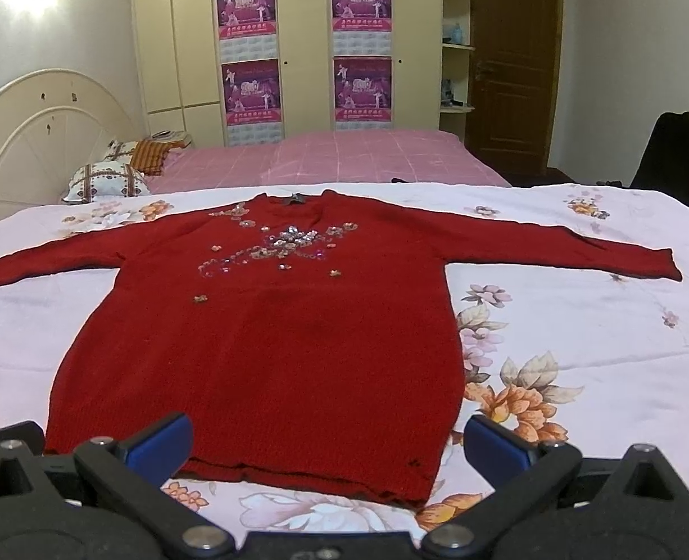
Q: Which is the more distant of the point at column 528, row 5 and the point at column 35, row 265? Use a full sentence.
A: Of the point at column 528, row 5 and the point at column 35, row 265, the camera is farther from the point at column 528, row 5.
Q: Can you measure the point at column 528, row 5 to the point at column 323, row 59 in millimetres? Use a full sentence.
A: Measured point to point, the point at column 528, row 5 and the point at column 323, row 59 are 1816 mm apart.
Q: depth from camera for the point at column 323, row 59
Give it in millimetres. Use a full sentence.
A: The scene depth at the point at column 323, row 59 is 2533 mm.
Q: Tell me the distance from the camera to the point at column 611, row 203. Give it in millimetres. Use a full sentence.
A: The depth of the point at column 611, row 203 is 763 mm.
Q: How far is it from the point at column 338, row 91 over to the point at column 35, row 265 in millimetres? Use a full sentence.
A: As the crow flies, the point at column 338, row 91 to the point at column 35, row 265 is 2480 mm.
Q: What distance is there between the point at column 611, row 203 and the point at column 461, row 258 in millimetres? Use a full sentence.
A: The estimated distance from the point at column 461, row 258 to the point at column 611, row 203 is 474 mm.
